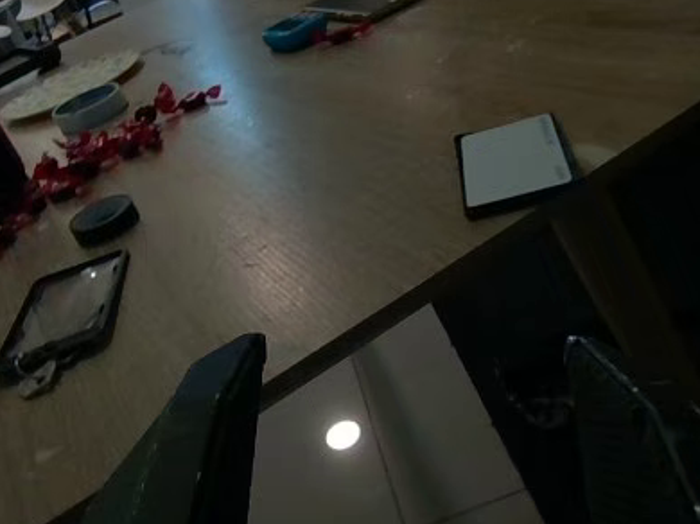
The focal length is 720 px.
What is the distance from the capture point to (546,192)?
1.186 feet

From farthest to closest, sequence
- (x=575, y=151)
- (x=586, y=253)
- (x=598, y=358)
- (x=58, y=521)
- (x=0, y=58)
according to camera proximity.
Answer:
1. (x=0, y=58)
2. (x=586, y=253)
3. (x=575, y=151)
4. (x=58, y=521)
5. (x=598, y=358)

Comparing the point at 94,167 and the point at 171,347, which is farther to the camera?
the point at 94,167

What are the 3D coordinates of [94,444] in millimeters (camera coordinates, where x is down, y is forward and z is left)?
(81, 321, 113)

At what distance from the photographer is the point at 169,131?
657 millimetres

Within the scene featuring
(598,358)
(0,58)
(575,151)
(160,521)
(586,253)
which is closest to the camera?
(160,521)

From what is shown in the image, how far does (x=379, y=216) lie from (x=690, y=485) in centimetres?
33.8

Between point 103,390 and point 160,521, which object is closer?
point 160,521

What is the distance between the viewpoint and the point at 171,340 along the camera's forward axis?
1.215ft

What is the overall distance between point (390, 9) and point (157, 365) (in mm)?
506

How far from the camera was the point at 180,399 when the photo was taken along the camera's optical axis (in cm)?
8.8

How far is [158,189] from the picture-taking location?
0.551 meters

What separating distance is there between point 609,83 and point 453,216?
151 millimetres

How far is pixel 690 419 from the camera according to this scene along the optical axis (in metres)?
0.081

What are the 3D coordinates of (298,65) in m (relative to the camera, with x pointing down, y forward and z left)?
(-0.187, 0.697, 0.048)

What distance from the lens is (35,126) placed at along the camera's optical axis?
2.776 feet

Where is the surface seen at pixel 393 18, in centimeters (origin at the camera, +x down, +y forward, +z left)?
(-23.9, 71.7, -4.4)

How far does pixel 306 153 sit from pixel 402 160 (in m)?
0.089

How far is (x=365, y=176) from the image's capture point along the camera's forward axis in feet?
1.482

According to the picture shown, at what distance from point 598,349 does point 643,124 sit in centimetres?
32.7

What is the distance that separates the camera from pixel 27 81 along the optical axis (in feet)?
3.510

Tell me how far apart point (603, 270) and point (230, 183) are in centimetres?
29.2

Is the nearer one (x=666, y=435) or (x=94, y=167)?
(x=666, y=435)
